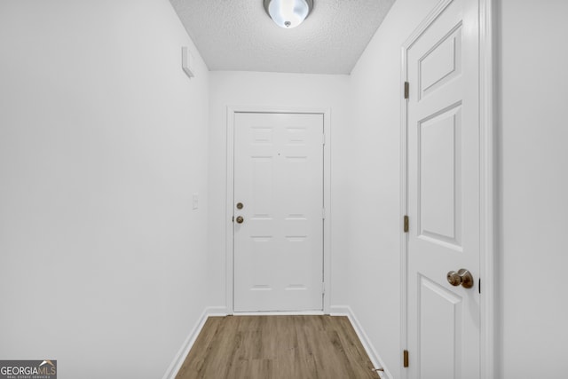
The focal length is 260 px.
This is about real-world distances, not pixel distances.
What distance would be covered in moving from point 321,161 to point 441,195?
5.16ft

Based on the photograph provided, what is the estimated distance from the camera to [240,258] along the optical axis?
2621 mm

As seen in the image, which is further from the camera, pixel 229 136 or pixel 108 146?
pixel 229 136

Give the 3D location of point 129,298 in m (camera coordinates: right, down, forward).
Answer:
(-0.73, 0.52, 1.22)

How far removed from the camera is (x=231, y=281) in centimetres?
260

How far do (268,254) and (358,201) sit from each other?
3.40 feet

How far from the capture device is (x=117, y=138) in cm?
112

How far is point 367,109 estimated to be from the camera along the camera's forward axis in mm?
2129

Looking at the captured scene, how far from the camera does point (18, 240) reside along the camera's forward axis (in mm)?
730

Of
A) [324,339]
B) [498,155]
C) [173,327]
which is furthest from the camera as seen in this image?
[324,339]

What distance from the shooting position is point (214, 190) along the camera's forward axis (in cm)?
260

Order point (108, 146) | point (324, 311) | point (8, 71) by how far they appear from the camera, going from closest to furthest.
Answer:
point (8, 71) → point (108, 146) → point (324, 311)

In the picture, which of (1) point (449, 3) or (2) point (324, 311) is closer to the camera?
(1) point (449, 3)

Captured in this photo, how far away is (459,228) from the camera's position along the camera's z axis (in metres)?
1.04

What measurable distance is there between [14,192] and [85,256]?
32cm

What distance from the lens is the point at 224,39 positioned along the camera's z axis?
2086 millimetres

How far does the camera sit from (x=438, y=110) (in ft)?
3.82

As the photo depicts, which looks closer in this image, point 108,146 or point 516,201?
point 516,201

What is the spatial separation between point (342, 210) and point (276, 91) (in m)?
1.39

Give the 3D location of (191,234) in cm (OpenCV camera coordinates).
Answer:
(-75, 37, 211)

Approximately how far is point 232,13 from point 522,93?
1746 mm

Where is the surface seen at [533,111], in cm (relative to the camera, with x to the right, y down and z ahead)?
(71, -22, 74)

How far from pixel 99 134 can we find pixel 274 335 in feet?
6.58
